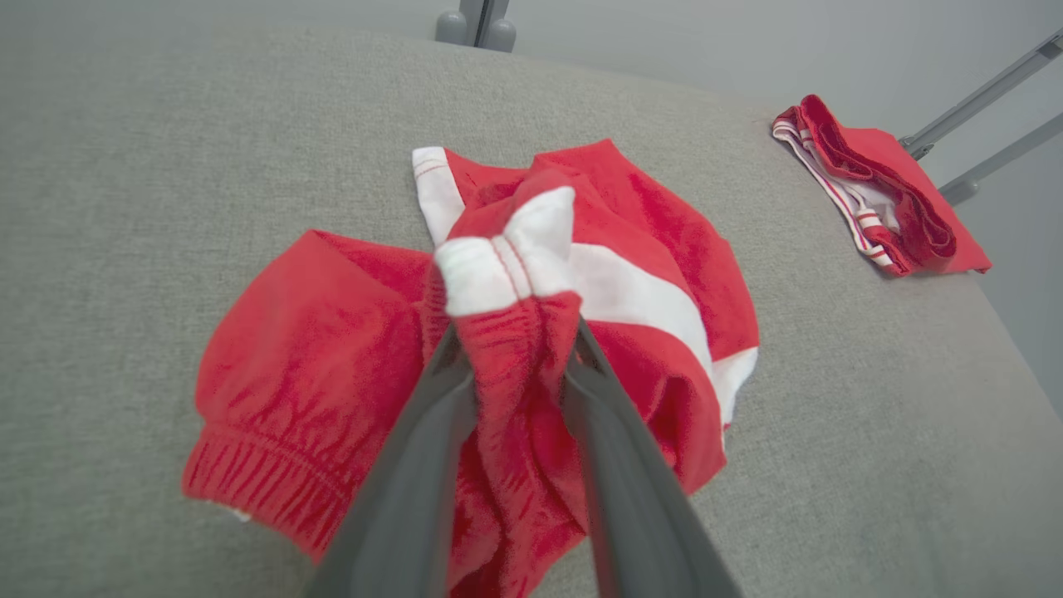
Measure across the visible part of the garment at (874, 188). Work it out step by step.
True span ≈ 18.7 cm
Endpoints: (806, 96), (937, 272)
Apparent span = √((937 - 806)² + (272 - 96)²) = 219 px
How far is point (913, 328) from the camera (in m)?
0.293
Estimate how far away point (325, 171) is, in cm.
19.8
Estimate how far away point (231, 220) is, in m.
0.171
